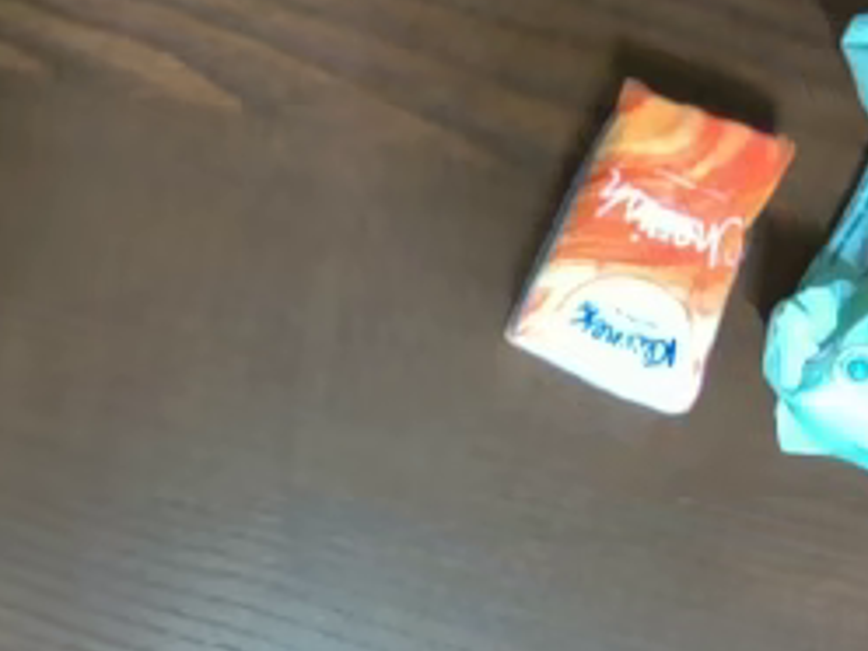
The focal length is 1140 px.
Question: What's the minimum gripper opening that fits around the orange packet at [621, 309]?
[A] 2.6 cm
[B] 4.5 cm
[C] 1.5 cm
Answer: B

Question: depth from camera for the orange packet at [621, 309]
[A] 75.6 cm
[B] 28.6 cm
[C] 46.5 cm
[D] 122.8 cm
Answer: B

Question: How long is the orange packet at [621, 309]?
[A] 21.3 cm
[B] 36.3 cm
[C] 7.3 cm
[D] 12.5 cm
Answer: C

